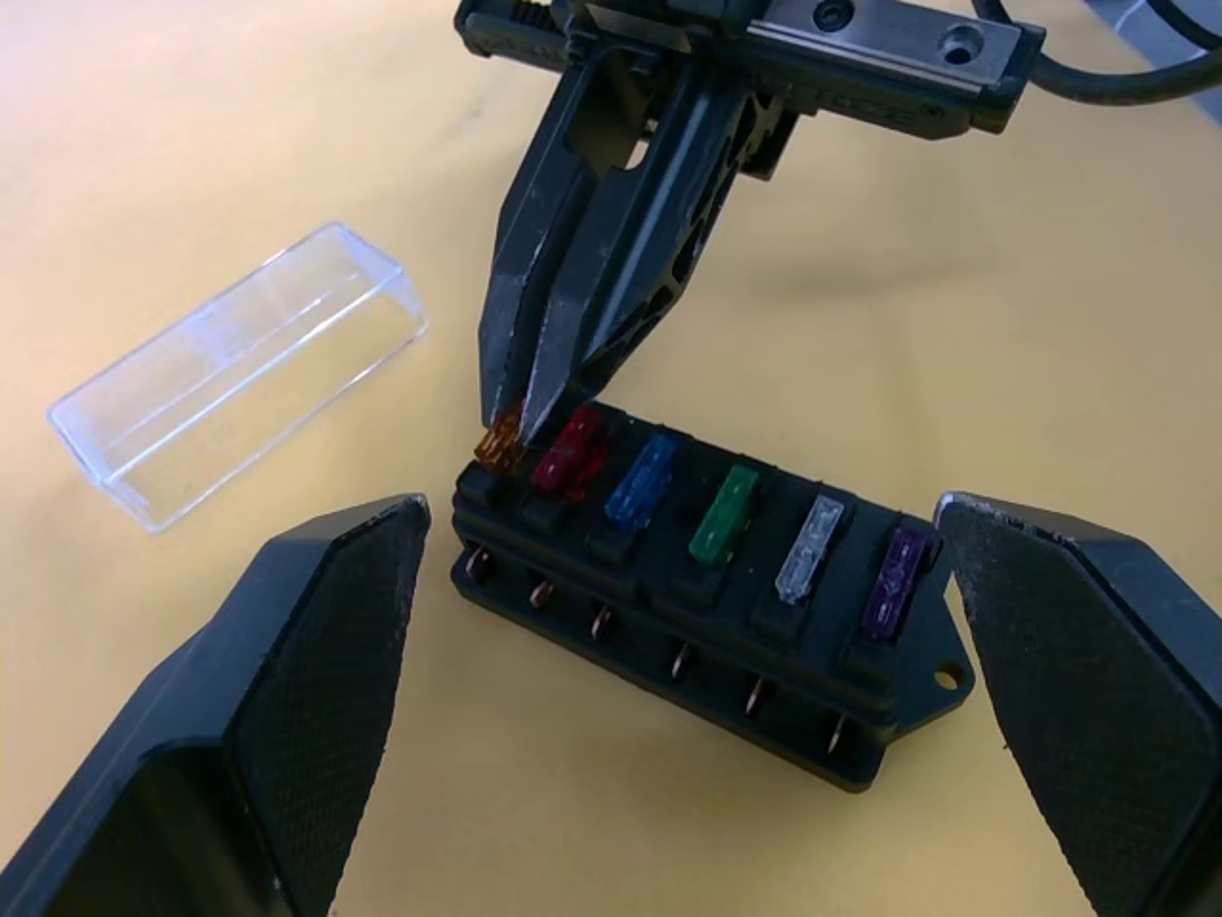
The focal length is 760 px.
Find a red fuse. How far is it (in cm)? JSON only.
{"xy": [575, 459], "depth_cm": 16.0}
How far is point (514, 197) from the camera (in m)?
0.146
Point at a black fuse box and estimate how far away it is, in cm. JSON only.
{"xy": [791, 677], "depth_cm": 14.1}
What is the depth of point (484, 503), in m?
0.160
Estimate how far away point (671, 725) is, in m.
0.152
